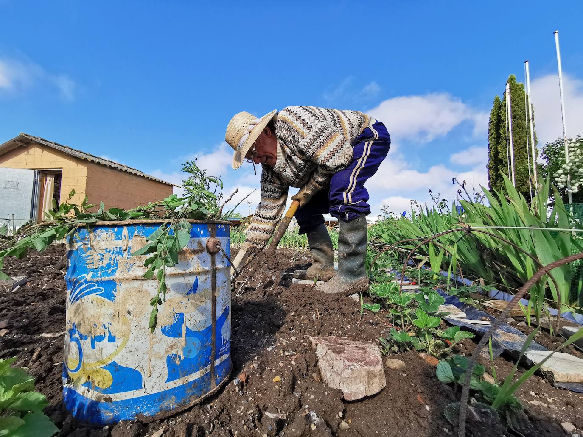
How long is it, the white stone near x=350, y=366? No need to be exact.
0.2 m
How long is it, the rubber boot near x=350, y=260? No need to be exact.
0.3 m
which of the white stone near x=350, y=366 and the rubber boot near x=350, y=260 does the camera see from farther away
The rubber boot
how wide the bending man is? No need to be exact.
0.5 m
